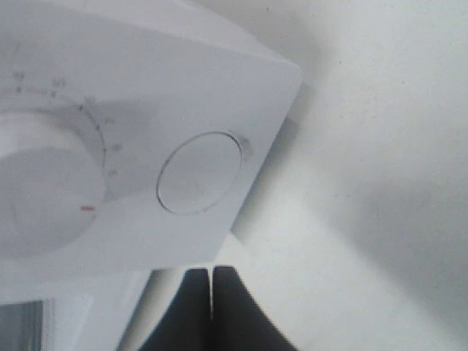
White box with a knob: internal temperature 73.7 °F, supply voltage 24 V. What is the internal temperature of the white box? The internal temperature of the white box is 73.7 °F.
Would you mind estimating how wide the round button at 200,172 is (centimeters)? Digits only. 3
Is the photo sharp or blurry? The photo is somewhat blurry, with soft edges and little fine detail.
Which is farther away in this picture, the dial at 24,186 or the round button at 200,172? round button
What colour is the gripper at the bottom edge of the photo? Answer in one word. Black
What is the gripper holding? Nothing
